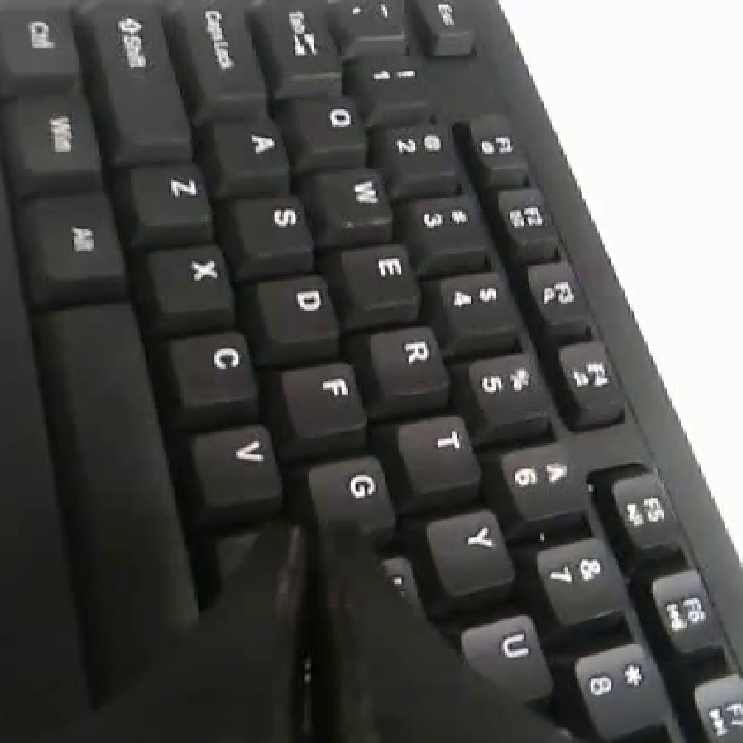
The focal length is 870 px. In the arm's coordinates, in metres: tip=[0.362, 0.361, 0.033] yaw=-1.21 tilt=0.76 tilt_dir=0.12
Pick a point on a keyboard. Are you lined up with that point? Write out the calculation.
Keyboard: pixel (262, 263)
Where the gripper would land if lowered vertically: (268, 649)
Gap right in the image ≈ -0.002 m
Gap up in the image ≈ 0.074 m
Image right, in the arm's axes = (cos(yaw), sin(yaw)) = (cos(-1.21), sin(-1.21)) = (0.353, -0.936)
Image up, in the arm's axes = (-sin(yaw), cos(yaw)) = (0.936, 0.353)
Move = gap right · image right + gap up · image up = -0.002 · (0.353, -0.936) + 0.074 · (0.936, 0.353) = (0.069, 0.028) m
Target = tip + move = (0.362, 0.361) + (0.069, 0.028) = (0.431, 0.389) m
Distance to move = √(0.069² + 0.028²) = 0.074 m
Lined up (within 0.02 m)? 0.074 ≥ 0.02, so no
